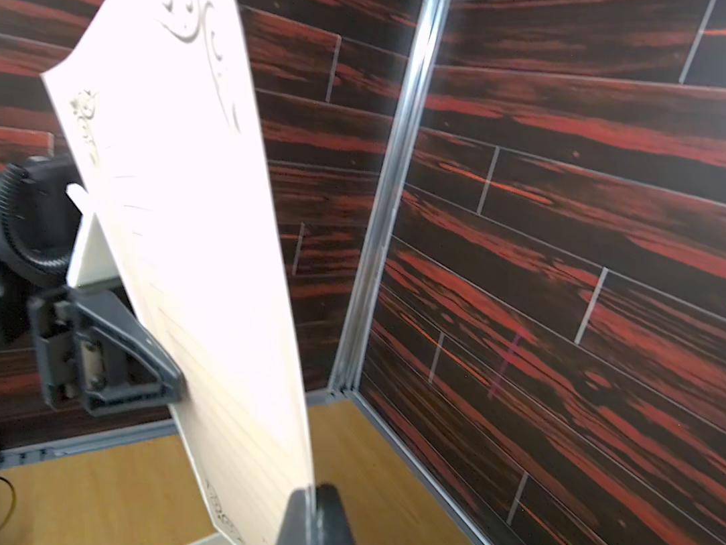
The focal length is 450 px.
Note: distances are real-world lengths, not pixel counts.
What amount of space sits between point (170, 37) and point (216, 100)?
2.5 centimetres

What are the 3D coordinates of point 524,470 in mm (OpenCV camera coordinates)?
(248, 291, 770)

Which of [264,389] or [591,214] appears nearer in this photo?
[264,389]

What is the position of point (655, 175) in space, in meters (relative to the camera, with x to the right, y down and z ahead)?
(0.355, -0.113, 0.610)

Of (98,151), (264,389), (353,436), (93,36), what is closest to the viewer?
(264,389)

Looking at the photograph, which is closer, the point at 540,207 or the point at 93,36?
the point at 93,36

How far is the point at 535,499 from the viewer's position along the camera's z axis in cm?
75.7

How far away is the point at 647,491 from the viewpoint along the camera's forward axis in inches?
24.95

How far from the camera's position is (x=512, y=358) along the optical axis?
779mm

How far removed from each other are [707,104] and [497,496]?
608 millimetres

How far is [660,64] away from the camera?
0.60 metres

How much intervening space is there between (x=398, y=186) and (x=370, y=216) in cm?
8.4

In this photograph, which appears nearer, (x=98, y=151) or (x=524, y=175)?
(x=98, y=151)

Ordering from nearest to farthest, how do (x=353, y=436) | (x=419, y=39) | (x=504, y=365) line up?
(x=504, y=365)
(x=419, y=39)
(x=353, y=436)

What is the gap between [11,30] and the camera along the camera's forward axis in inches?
20.20

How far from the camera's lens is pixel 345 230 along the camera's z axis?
97.9cm

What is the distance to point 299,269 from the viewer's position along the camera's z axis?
3.097 ft

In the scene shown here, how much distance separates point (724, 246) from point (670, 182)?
8.8cm

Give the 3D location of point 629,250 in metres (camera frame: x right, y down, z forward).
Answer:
(0.338, -0.029, 0.638)

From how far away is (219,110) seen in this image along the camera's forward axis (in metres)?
0.09

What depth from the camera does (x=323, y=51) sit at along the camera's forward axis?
0.78 m

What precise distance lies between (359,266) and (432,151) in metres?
0.29

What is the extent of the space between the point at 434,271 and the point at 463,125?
25.9 centimetres
